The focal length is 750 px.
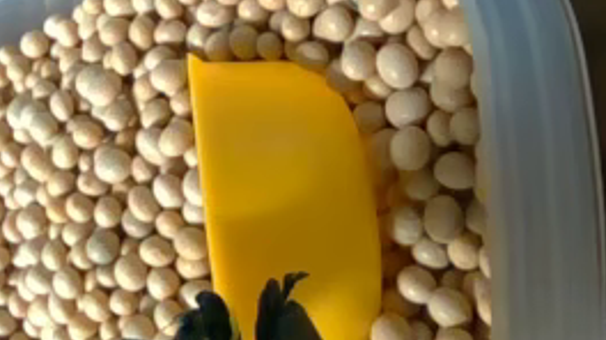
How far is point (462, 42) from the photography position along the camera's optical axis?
0.373ft

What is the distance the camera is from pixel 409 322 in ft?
0.41

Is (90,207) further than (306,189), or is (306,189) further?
(90,207)

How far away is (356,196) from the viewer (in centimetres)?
12.1

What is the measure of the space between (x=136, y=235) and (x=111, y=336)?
0.02 metres

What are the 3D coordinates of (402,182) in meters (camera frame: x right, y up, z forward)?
(0.016, -0.002, 0.124)

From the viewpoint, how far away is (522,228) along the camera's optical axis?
0.298 feet

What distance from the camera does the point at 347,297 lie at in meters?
0.12

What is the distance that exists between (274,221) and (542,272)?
0.04 meters

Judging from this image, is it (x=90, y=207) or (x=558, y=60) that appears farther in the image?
(x=90, y=207)

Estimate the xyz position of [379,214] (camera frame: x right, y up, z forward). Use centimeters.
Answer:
(1.2, -0.7, 12.6)

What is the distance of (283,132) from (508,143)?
1.60 inches

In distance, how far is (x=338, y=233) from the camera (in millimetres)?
119

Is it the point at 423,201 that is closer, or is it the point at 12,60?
the point at 423,201

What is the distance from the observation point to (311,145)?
0.12m

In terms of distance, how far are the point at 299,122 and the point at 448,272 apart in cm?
3.3

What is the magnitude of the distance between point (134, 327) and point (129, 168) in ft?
0.11

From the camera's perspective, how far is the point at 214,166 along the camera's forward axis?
0.379 feet

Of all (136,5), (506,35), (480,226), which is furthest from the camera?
(136,5)

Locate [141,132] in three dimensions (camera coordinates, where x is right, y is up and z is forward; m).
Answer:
(-0.035, 0.008, 0.158)

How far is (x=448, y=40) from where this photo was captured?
4.52 inches

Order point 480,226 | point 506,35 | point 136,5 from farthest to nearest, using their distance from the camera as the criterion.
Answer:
1. point 136,5
2. point 480,226
3. point 506,35

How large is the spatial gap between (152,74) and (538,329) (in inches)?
3.71
